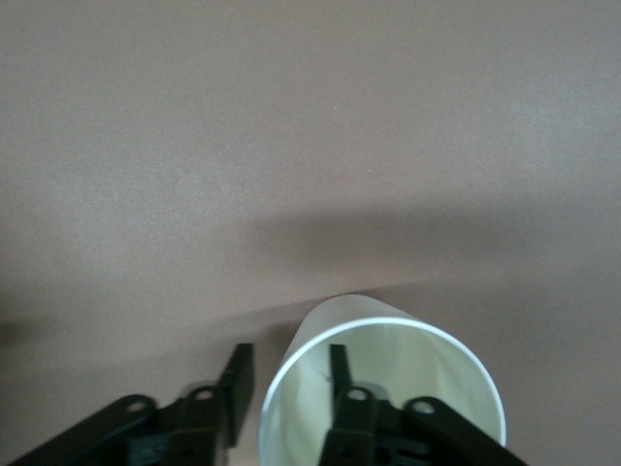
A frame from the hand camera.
Judging by eye, the spot at pixel (439, 133) is 0.192 m from the camera.
A straight line from the spot at pixel (41, 76) to the spot at pixel (272, 285) would be 0.155 m long.
The spot at pixel (243, 270) lies at roughly 0.193 m from the camera.
Of the spot at pixel (272, 285) and the spot at pixel (450, 368), the lower depth value goes to the spot at pixel (450, 368).
From the lens, the spot at pixel (413, 211) is about 0.194 m away.
Along the camera's viewing axis, the spot at pixel (41, 76) is 0.186 m out.
Seen from the camera, the spot at pixel (465, 21) lies at a depth of 0.190 m.
